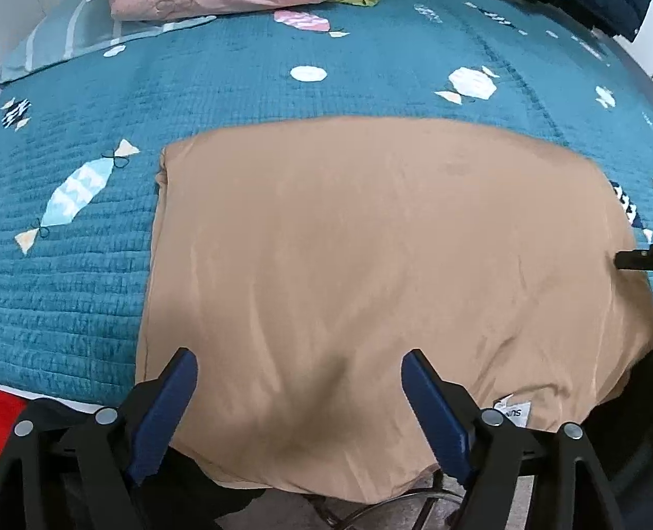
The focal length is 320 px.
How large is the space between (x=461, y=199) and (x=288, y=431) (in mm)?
209

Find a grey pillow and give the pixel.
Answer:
[57, 46]

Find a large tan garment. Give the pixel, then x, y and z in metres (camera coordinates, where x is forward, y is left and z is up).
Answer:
(350,257), at (0.208, -0.016, 0.005)

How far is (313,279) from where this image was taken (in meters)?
0.200

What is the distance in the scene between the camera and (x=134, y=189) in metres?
0.240

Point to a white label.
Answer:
(512, 409)

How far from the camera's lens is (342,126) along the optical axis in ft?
0.814

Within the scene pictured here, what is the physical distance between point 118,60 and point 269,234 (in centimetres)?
42.5

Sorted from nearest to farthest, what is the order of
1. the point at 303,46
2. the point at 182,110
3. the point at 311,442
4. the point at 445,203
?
the point at 311,442
the point at 445,203
the point at 182,110
the point at 303,46

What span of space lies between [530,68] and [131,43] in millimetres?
688

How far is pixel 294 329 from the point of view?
0.618 ft

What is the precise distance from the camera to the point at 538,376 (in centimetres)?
18.6

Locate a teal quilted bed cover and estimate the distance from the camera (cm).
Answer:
(41,267), 20.3 cm

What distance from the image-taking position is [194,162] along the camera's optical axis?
0.738 ft

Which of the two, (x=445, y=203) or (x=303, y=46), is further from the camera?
(x=303, y=46)

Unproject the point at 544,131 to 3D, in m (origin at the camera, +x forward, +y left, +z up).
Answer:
(0.323, -0.296, 0.178)

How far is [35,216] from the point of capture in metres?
0.223

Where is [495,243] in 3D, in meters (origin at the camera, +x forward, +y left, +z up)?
(0.220, -0.130, 0.017)

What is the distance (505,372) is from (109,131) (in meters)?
0.435

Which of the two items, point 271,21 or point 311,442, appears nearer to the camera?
point 311,442

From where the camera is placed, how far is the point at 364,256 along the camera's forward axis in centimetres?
20.9
